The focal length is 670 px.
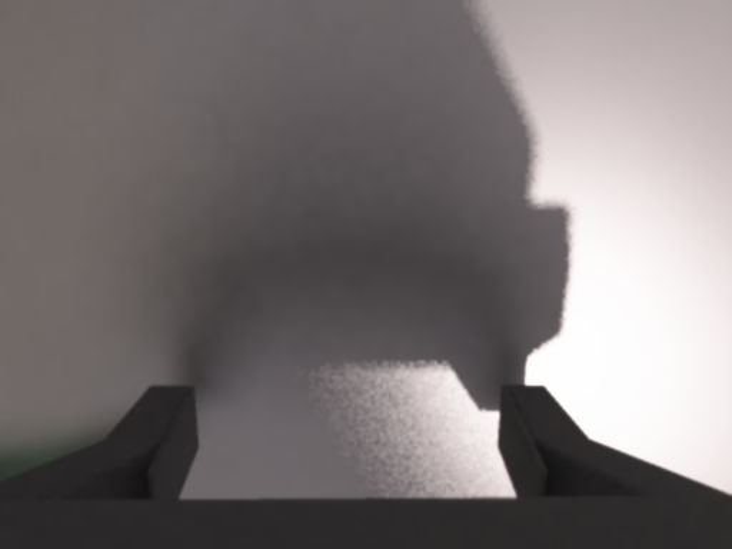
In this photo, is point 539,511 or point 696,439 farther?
point 696,439

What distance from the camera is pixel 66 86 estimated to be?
0.102 meters

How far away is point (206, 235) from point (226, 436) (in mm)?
38

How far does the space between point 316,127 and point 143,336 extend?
0.154ft

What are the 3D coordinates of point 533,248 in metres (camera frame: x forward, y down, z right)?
(0.111, -0.004, 0.028)

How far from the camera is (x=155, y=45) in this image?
0.100 m

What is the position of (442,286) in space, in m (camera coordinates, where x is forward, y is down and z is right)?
(0.113, 0.002, 0.013)

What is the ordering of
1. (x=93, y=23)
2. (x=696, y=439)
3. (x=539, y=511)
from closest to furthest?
(x=539, y=511)
(x=93, y=23)
(x=696, y=439)

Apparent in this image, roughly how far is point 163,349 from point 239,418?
1.8 cm

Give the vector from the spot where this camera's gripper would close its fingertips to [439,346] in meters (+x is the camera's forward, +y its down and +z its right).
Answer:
(0.003, -0.011, 0.016)

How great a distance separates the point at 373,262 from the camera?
111 millimetres

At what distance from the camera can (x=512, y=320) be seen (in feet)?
0.377

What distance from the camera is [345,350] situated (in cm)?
11.7

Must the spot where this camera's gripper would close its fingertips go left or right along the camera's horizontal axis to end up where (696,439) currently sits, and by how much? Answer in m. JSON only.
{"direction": "right", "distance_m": 0.064}

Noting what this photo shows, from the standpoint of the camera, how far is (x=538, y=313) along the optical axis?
114 mm

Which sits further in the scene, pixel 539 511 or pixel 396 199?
pixel 396 199

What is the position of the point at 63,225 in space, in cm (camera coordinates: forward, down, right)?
(10.9, -0.8, -4.9)

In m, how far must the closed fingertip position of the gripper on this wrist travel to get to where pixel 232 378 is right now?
0.022

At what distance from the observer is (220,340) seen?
0.116 m

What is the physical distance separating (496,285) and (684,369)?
0.038 metres

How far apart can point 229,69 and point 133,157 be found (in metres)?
0.021

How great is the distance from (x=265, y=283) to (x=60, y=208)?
3.5 cm

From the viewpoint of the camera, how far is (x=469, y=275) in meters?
0.112

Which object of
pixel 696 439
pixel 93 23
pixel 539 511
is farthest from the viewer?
pixel 696 439

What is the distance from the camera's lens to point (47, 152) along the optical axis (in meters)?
0.105
